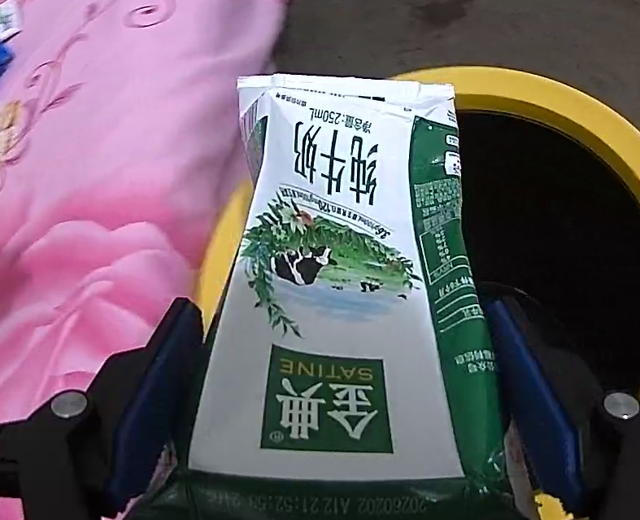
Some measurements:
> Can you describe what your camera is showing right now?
A white and green milk packet is held between the gripper's two jaws, with a yellow-rimmed dark container behind it and pink floral fabric to the left.
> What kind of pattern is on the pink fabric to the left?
The pink fabric has a floral pattern with curling swirls.
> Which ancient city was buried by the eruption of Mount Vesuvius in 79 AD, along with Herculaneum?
Pompeii was buried by that eruption along with Herculaneum.
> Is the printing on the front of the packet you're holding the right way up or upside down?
The printing on the packet is upside down.
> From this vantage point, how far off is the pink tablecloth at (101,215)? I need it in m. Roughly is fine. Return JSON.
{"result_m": 0.27}
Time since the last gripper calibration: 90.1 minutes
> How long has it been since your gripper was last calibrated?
It has been 90.1 minutes since the last gripper calibration.
